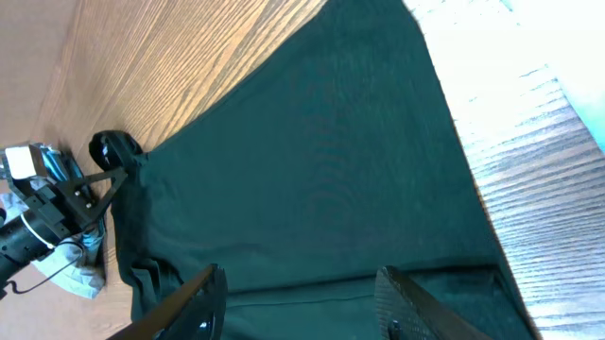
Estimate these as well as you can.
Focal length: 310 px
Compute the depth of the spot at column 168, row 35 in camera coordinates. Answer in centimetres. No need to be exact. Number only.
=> 36
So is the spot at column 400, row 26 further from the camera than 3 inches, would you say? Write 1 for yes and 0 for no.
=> 1
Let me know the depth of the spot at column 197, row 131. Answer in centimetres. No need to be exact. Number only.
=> 36
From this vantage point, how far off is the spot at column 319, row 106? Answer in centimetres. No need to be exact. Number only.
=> 25
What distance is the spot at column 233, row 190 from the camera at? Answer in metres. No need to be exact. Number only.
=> 0.35
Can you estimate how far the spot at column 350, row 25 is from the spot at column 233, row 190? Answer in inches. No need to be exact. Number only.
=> 8
